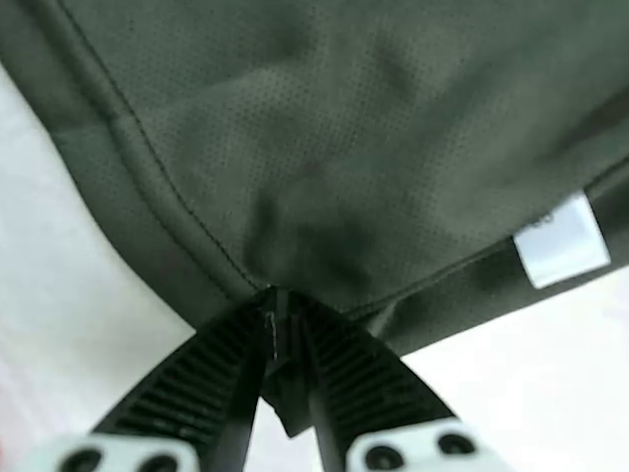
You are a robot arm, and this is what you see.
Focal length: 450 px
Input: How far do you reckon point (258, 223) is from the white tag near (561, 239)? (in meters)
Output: 0.074m.
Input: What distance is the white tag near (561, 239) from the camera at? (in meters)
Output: 0.112m.
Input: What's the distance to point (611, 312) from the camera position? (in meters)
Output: 0.120m.
